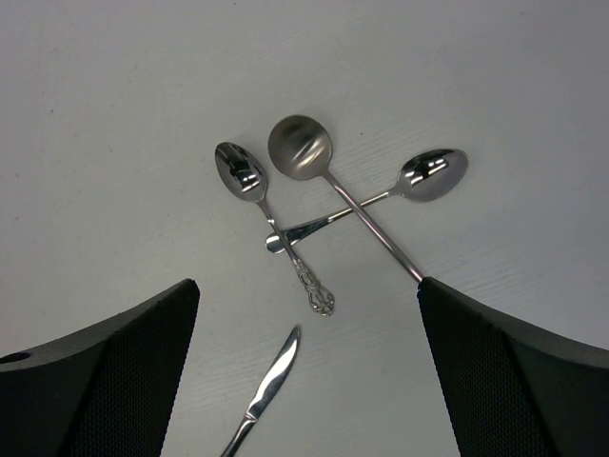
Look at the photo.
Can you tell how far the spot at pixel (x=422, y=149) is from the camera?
29.2 centimetres
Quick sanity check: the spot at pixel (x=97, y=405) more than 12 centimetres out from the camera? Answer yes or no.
No
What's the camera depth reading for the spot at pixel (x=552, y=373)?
6.8 centimetres
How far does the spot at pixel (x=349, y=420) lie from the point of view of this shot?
31.2 centimetres
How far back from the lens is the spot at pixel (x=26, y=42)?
35.4 centimetres
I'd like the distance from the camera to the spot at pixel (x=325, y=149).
29.3 centimetres
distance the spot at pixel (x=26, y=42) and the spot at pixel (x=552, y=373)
47.5 centimetres
